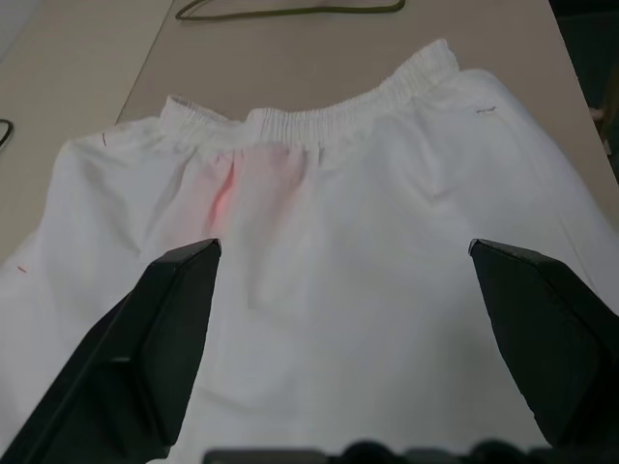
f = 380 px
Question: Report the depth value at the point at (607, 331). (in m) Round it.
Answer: 0.06

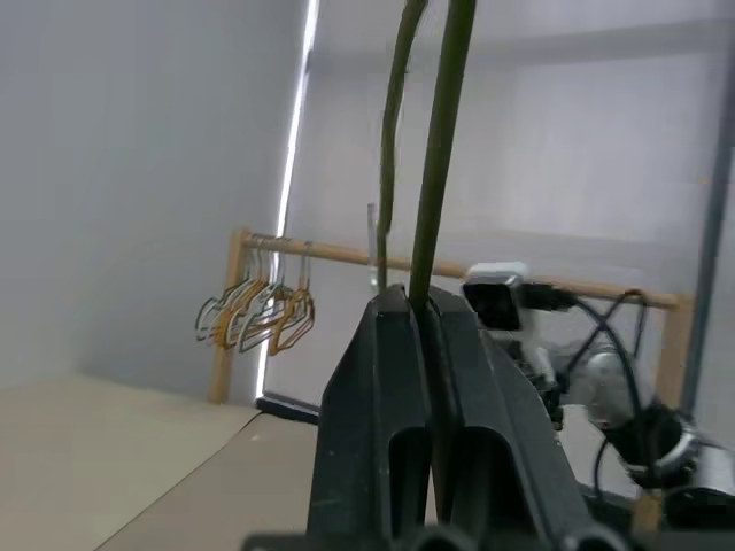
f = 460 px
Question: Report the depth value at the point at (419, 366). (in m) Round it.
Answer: 0.07

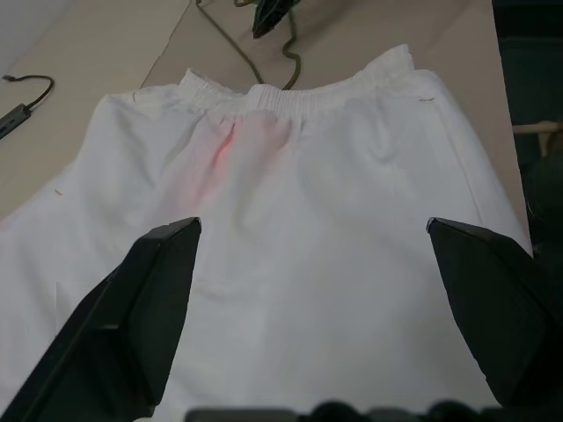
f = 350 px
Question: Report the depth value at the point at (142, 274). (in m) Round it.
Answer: 0.07

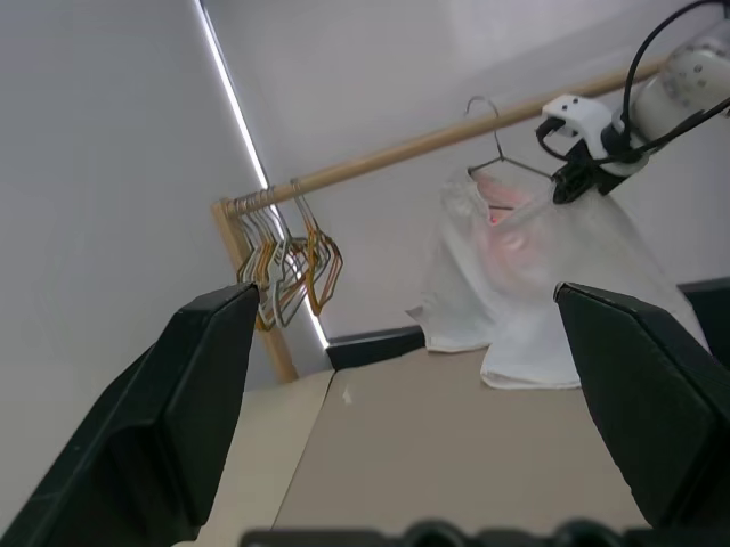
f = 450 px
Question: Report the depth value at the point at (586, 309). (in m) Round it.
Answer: 0.09

